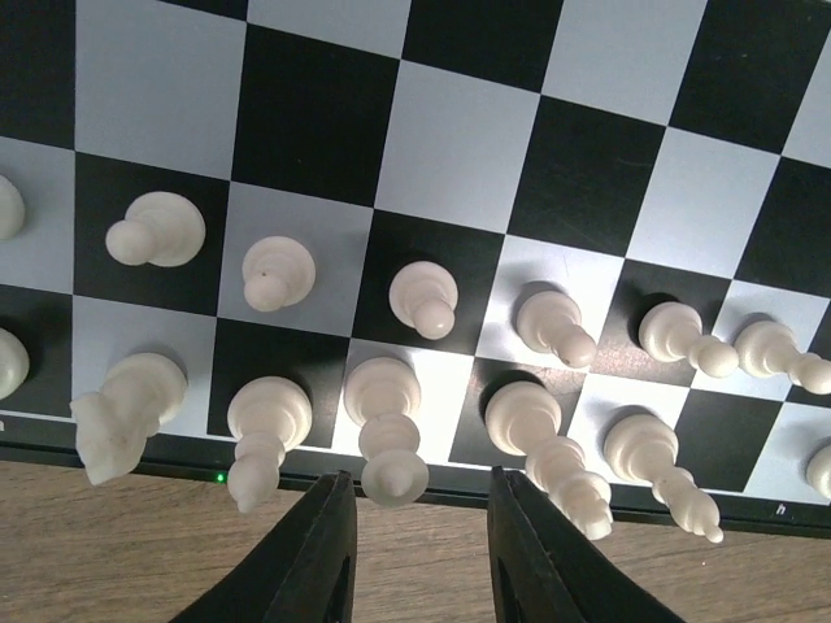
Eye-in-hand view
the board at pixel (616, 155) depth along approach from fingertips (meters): 0.05
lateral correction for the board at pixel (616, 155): right
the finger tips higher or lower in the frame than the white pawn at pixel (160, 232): lower
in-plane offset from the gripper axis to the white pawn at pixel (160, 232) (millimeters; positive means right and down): [-52, -44]
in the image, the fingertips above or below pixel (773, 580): above
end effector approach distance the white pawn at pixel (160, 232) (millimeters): 25
